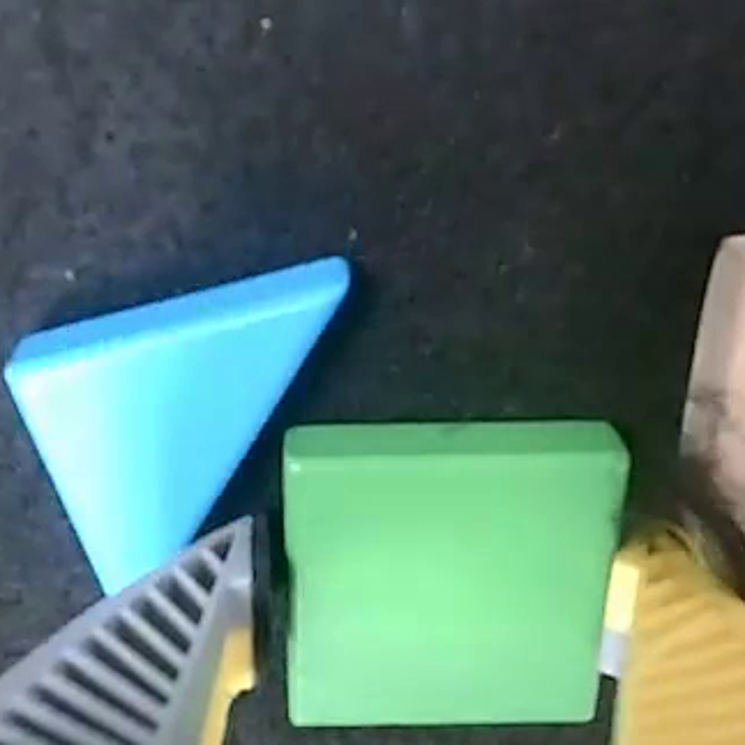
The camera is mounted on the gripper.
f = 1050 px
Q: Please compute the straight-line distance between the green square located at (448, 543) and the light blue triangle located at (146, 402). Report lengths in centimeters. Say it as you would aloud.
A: Three centimetres
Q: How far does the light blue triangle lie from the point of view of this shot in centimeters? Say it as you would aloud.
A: Ten centimetres
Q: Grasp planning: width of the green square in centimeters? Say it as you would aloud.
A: Three centimetres
